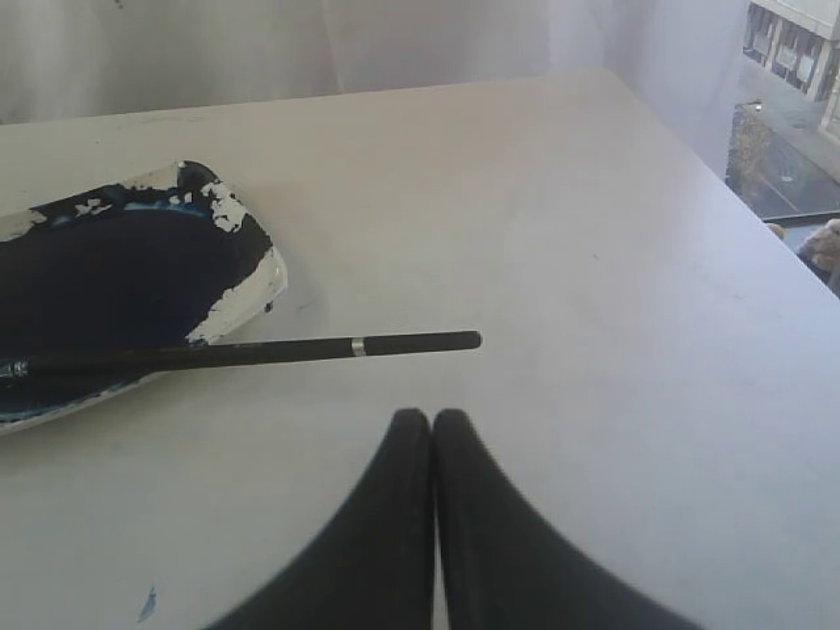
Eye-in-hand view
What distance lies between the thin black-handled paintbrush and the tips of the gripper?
That's about 24.9 cm.
